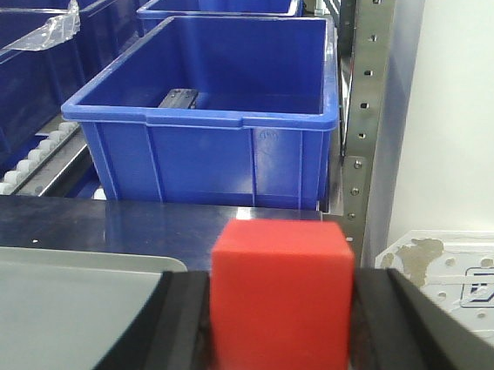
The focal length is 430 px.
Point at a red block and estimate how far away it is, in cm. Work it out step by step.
Position in the image: (281, 272)
Edges: (210, 297), (350, 304)
Span in the image = sqrt((350 - 210)^2 + (304 - 297)^2) = 140 px
True span: about 3.3 cm
Distance = focal length * true span / span in the image = 430 * 3.3 / 140 = 10.1 cm
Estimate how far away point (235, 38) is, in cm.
89.4
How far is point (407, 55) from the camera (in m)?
0.730
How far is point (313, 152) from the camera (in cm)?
54.0
